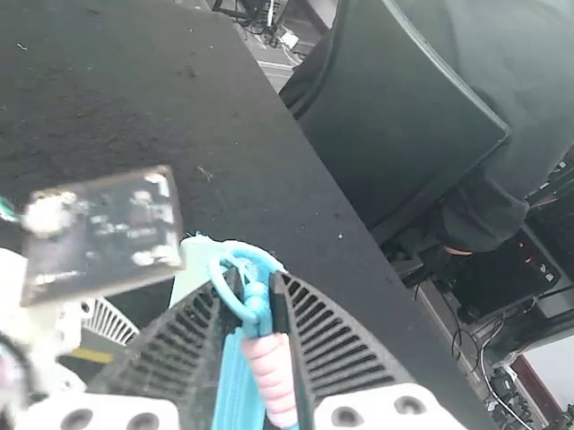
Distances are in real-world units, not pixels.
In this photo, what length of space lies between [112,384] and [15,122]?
1.277 ft

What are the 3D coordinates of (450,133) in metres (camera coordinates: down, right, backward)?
(-0.117, 0.258, -0.624)

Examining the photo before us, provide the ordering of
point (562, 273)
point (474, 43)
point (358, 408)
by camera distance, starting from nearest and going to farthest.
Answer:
1. point (358, 408)
2. point (474, 43)
3. point (562, 273)

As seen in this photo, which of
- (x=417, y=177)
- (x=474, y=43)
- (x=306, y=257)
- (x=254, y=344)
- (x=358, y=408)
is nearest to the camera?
(x=358, y=408)

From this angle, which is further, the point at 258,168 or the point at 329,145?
the point at 329,145

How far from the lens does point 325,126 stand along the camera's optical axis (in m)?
0.765

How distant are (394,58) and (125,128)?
418 mm

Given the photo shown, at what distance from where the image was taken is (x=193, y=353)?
0.094 meters

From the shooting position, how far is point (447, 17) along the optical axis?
0.605m

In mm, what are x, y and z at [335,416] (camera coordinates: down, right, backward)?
(38, 10, -75)

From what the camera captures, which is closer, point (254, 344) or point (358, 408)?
point (358, 408)

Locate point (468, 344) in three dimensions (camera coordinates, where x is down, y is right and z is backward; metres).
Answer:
(0.505, 0.697, -1.525)

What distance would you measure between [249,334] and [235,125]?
42.1cm

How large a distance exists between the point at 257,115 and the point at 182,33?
0.164 metres

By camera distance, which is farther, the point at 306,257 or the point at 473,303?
the point at 473,303

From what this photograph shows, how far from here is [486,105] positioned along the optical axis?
59.1 centimetres

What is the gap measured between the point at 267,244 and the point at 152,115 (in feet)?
0.654

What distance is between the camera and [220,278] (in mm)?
122

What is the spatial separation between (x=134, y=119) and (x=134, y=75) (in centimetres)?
7.3

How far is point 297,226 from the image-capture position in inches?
18.71

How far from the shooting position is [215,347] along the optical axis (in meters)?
0.102

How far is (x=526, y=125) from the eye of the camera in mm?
584

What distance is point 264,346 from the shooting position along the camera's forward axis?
0.134 m
